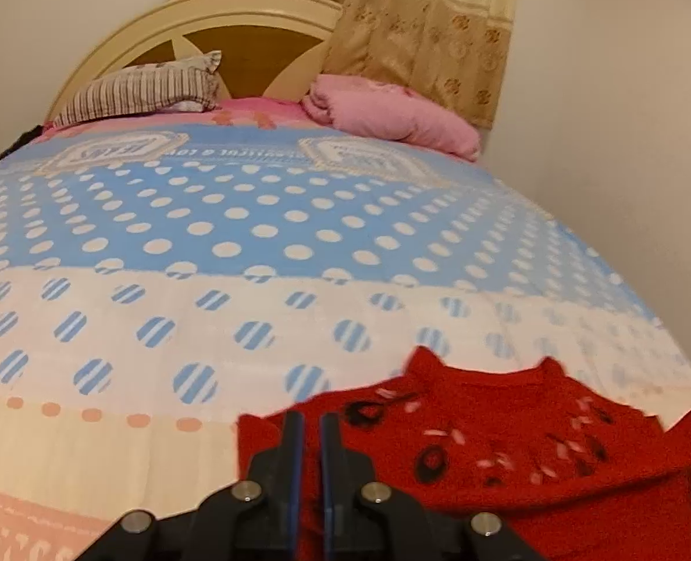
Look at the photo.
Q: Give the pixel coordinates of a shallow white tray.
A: There isn't a shallow white tray in this view.
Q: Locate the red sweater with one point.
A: (495, 459)
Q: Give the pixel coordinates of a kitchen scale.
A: I can't find the kitchen scale in this picture.
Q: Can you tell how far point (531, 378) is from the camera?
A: Roughly 267mm
